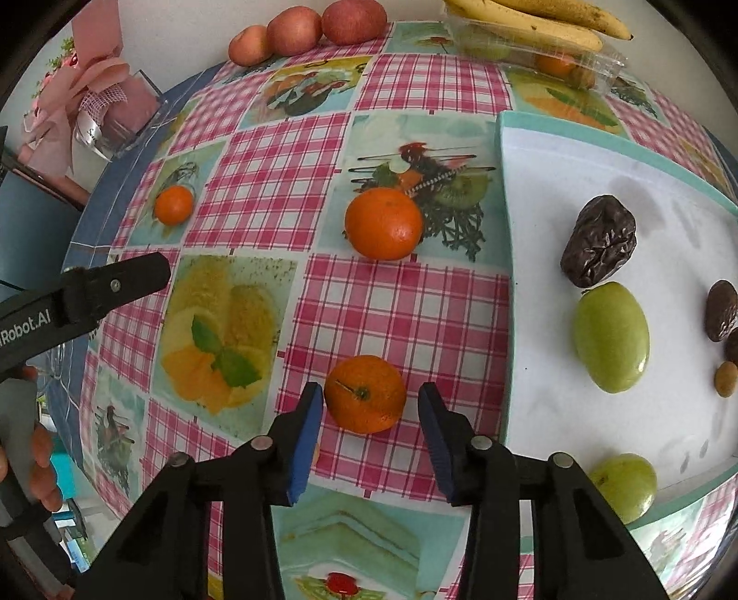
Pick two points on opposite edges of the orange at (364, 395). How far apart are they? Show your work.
Physical size: about 3.5 cm
Edges: (352, 357), (377, 432)
Size in the image = sqrt((377 - 352)^2 + (432 - 357)^2) = 79 px
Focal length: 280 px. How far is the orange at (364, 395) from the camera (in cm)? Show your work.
Distance from the camera = focal length * physical size / size in the image = 280 * 3.5 / 79 = 12.4 cm
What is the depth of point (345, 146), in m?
0.178
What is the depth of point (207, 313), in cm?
17.6
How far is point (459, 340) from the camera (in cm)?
13.8
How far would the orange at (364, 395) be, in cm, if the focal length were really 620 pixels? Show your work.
Distance from the camera = focal length * physical size / size in the image = 620 * 3.5 / 79 = 27.5 cm
